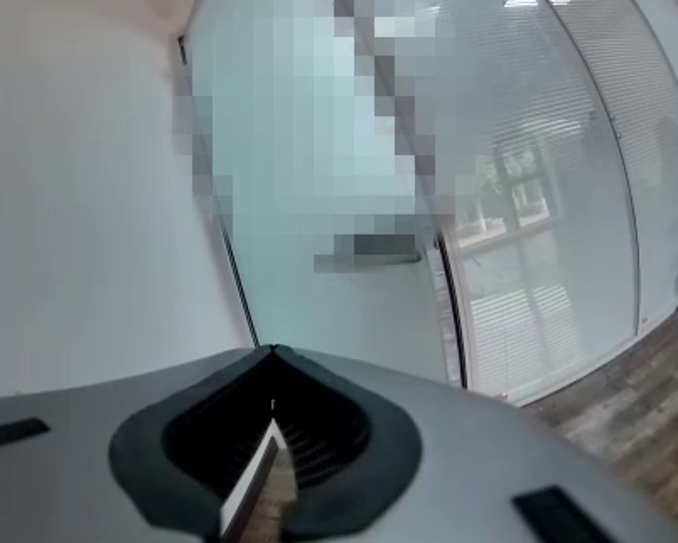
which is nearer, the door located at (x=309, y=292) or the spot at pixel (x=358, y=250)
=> the spot at pixel (x=358, y=250)
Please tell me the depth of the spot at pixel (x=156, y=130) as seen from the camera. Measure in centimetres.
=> approx. 74.1 centimetres
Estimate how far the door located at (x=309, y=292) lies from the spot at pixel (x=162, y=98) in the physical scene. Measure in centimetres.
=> approx. 108.5 centimetres
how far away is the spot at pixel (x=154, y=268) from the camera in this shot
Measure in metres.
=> approx. 0.691 metres
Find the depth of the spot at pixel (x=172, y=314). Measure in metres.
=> approx. 0.752 metres
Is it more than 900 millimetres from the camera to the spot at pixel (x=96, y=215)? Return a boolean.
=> false
